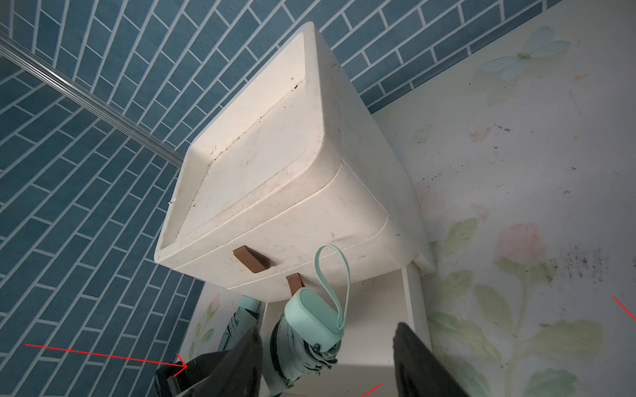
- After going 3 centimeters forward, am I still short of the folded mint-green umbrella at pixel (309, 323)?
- Yes
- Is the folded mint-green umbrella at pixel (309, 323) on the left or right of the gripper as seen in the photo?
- Left, judging by the image.
